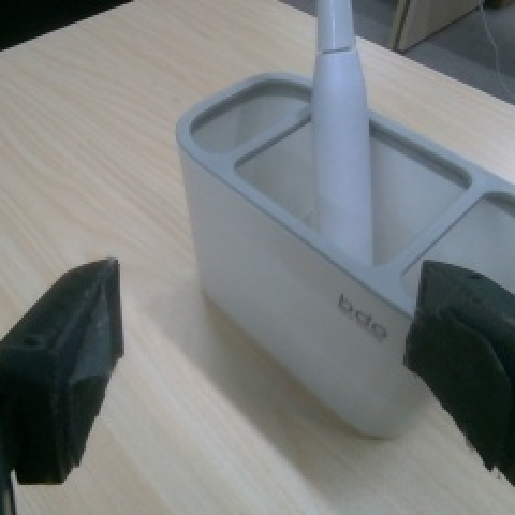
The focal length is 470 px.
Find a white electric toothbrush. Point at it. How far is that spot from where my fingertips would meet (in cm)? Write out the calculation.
Where the fingertips would meet: pixel (261, 293), depth ≈ 11.2 cm
White electric toothbrush: pixel (340, 95), depth ≈ 18.3 cm
Ahead = object depth - fingertip depth = 18.3 - 11.2 = 7.1 cm
Right of the fingertips ≈ 3.7 cm
Down from the fingertips ≈ -7.3 cm
Straight-line distance = √(ahead² + right² + down²) = √(7.1² + 3.7² + (-7.3)²) = 10.8 cm
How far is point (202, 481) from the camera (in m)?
0.218
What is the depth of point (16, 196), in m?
0.335
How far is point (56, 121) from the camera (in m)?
0.387
